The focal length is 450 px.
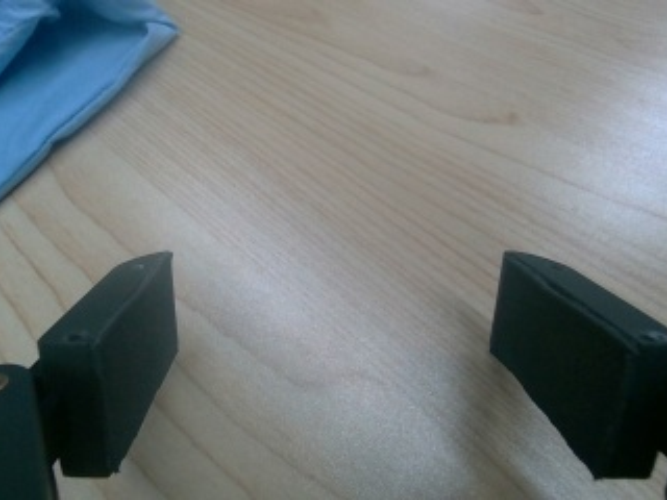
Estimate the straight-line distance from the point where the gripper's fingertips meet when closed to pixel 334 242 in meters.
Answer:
0.01

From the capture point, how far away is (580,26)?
0.570 ft

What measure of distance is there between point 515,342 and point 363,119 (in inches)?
3.38

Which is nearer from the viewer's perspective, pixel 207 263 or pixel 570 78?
pixel 207 263

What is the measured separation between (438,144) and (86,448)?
0.393 feet

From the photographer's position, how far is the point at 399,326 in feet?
0.36

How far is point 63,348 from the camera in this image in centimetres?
5.8

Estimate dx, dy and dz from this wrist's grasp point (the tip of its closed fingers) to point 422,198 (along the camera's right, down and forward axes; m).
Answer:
(0.025, -0.021, 0.017)

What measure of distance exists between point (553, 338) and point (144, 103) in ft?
0.44

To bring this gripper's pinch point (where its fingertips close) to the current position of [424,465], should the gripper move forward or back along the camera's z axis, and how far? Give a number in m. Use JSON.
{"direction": "back", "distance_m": 0.018}

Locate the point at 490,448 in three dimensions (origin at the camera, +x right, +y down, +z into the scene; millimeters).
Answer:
(33, 42, 97)

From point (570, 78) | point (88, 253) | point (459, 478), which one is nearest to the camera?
point (459, 478)

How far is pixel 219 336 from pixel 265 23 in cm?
12.3

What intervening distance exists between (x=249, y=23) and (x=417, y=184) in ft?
0.31

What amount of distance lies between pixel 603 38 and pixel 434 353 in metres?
0.14

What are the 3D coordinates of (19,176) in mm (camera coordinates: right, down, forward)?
(-90, -21, 123)

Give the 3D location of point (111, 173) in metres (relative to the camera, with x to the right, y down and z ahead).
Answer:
(-0.066, -0.023, 0.129)

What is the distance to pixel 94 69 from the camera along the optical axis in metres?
0.14

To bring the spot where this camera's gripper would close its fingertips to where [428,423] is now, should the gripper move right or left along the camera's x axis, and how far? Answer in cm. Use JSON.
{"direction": "right", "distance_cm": 2.1}

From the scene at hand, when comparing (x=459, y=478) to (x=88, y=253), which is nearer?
(x=459, y=478)

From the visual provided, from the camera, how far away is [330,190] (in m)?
0.13

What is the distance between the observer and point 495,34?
0.17 m

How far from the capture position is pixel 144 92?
0.482 ft

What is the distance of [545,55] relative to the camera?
0.539ft

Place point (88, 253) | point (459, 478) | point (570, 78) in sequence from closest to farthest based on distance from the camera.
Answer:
point (459, 478), point (88, 253), point (570, 78)

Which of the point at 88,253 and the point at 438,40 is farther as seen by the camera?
the point at 438,40

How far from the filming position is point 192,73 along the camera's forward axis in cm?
15.3
